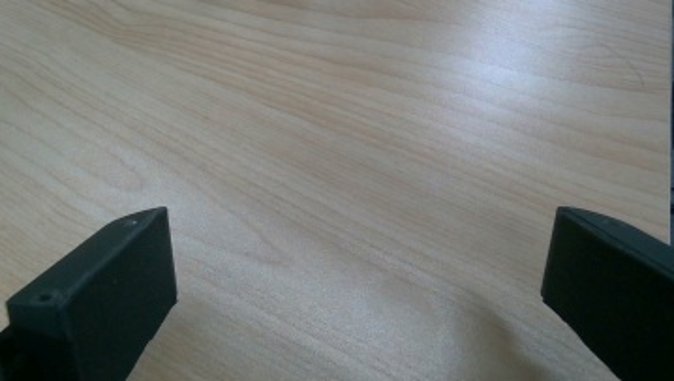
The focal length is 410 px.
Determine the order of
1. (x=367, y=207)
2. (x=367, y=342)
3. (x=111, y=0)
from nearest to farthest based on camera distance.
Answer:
(x=367, y=342), (x=367, y=207), (x=111, y=0)

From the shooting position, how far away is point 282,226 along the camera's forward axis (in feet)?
0.384

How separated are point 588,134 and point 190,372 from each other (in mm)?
151

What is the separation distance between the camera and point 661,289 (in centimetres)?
6.6

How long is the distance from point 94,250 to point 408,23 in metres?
0.157

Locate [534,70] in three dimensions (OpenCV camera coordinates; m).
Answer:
(0.080, -0.049, 0.168)

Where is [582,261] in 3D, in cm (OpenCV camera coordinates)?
(4.9, 1.4, 8.2)

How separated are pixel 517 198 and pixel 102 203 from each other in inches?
4.95

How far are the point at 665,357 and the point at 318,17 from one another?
6.29 inches

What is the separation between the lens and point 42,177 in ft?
0.386

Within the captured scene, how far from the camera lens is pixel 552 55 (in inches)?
6.89

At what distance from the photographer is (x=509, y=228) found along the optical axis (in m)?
0.124

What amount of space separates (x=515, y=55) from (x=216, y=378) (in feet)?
0.537

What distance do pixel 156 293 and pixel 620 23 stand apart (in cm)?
22.6

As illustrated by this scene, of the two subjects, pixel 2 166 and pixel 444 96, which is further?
pixel 444 96

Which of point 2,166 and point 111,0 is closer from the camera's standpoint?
point 2,166

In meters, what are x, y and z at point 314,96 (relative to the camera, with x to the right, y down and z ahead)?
(-0.008, -0.034, 0.148)

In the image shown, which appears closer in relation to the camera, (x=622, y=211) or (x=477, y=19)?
(x=622, y=211)

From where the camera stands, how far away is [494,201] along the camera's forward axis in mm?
129

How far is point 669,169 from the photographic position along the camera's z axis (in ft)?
0.472

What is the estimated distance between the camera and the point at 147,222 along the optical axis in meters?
0.072

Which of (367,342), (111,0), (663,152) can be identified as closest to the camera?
(367,342)

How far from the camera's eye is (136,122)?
0.436ft
